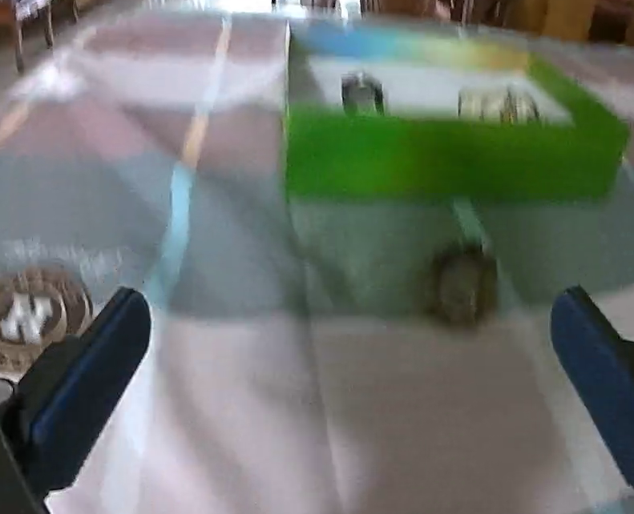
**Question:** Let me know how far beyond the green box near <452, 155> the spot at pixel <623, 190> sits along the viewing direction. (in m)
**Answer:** 0.061 m

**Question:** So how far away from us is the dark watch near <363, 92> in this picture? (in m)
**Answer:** 0.460 m

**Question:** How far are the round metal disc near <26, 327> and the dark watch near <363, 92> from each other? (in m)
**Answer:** 0.366 m

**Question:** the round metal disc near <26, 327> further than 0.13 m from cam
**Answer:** yes

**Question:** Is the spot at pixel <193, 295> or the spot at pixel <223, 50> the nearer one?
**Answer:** the spot at pixel <193, 295>

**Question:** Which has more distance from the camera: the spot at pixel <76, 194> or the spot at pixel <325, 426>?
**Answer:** the spot at pixel <76, 194>

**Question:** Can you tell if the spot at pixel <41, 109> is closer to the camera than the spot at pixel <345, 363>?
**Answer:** no

